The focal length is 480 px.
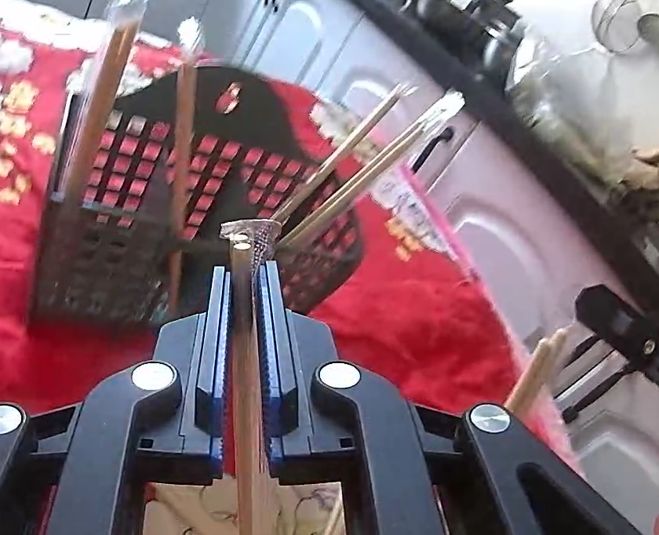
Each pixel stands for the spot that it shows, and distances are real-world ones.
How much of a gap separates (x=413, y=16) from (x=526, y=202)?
524 mm

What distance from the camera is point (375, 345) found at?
0.388 metres

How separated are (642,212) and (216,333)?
830 mm

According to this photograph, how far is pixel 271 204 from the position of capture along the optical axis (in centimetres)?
31.8

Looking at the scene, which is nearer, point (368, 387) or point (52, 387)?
point (368, 387)

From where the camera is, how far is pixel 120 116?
0.782 ft

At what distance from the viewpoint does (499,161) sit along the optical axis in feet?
2.191

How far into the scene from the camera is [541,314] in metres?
0.612

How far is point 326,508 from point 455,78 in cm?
64.2

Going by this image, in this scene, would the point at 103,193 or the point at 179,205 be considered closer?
the point at 179,205

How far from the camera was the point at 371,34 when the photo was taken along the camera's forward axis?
878 millimetres

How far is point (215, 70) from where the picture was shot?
0.784ft

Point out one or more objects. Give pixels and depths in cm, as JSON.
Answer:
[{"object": "black perforated utensil basket", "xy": [111, 265], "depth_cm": 23.2}]

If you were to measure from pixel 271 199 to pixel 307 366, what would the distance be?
238 mm

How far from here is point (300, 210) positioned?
318 mm

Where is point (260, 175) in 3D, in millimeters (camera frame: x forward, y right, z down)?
(302, -44, -59)

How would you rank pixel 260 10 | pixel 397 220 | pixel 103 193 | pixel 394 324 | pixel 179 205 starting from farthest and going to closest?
1. pixel 260 10
2. pixel 397 220
3. pixel 394 324
4. pixel 103 193
5. pixel 179 205

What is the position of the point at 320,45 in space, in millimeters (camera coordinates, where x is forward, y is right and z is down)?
(1010, -9, -496)
